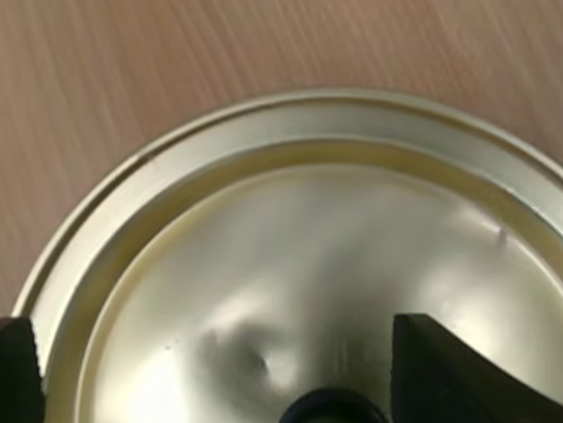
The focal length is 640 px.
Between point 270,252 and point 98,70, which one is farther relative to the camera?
point 98,70

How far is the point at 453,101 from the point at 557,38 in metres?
0.043

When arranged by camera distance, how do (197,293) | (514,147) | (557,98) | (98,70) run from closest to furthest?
(514,147) < (197,293) < (557,98) < (98,70)

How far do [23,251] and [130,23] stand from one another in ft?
0.329

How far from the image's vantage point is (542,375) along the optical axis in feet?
0.506

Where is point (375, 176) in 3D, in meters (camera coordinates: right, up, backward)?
(0.025, 0.009, -0.168)

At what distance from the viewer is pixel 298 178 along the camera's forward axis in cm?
17.1

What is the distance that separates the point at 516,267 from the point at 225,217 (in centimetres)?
7.7

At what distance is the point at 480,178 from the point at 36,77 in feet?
0.608

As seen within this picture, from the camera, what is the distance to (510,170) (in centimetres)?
15.3

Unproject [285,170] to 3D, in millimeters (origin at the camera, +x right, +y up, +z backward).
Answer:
(1, 11, -171)

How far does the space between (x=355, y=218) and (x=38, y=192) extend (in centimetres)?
14.4

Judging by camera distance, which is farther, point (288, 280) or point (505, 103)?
point (505, 103)

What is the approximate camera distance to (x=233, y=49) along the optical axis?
0.242m

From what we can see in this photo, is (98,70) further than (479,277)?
Yes

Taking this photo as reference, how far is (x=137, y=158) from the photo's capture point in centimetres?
17.1

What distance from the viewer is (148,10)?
0.817 feet

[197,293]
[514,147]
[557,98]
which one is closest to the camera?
[514,147]

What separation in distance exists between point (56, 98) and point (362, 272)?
15.5 cm

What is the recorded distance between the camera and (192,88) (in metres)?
0.243

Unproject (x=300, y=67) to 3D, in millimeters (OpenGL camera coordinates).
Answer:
(7, 54, -237)

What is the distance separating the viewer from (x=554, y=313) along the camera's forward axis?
0.155m

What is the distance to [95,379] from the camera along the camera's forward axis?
17.8 centimetres
